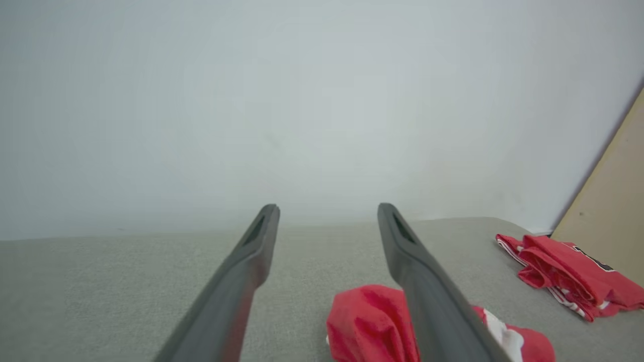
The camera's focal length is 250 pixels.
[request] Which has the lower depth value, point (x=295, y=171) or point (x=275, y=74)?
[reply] point (x=275, y=74)
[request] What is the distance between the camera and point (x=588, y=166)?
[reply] 103.6 cm
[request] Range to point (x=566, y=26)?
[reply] 67.1 cm
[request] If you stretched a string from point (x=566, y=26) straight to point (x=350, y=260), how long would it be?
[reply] 94.3 cm
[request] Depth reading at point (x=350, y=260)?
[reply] 33.9 cm
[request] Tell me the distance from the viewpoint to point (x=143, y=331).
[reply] 20.9 cm
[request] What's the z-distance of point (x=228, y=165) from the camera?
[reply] 55.3 cm
